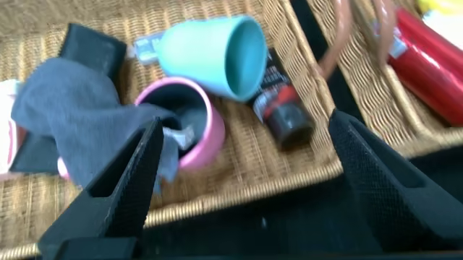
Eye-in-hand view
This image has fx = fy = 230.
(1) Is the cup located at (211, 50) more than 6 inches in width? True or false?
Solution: False
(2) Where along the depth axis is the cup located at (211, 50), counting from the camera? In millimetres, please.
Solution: 206
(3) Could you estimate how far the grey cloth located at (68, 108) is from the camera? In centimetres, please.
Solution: 18.2
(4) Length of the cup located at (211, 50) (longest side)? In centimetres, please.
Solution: 10.9
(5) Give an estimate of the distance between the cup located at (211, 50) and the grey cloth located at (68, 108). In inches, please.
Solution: 4.9
